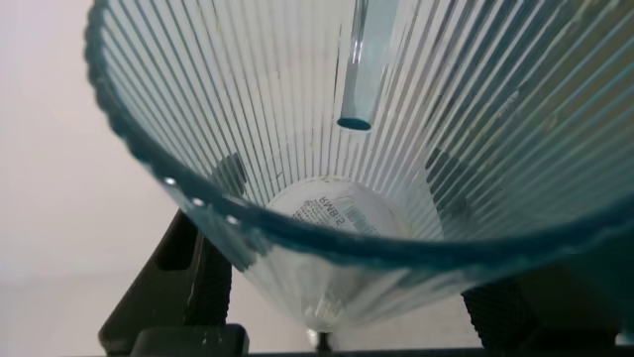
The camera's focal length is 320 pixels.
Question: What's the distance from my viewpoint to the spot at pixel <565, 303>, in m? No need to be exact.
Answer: roughly 0.07 m

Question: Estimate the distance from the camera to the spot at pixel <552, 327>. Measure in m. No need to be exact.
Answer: roughly 0.06 m

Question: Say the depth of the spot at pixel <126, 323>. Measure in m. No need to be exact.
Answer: roughly 0.07 m

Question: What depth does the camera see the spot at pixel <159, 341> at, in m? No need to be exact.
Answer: roughly 0.06 m

